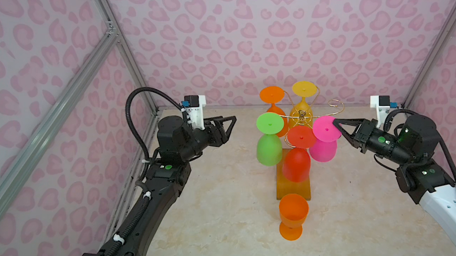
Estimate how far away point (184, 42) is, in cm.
101.5
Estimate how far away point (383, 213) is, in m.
0.91
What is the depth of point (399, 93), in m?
1.22
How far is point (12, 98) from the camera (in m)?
0.59
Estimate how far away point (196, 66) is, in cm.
109.9
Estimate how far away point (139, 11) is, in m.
0.92
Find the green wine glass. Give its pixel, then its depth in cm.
(268, 144), 77.1 cm
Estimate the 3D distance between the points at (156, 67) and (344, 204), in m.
0.91
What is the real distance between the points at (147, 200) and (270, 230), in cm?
47.9
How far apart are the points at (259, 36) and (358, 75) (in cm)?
46.2
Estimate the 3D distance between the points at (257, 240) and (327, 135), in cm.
42.6
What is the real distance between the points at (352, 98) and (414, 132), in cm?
73.1
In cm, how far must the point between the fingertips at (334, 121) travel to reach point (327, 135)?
4.7
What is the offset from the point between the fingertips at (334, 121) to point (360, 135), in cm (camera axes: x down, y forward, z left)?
3.6, -8.0, -4.1
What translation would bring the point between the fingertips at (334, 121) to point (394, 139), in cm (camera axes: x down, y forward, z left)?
4.4, -8.0, -12.0
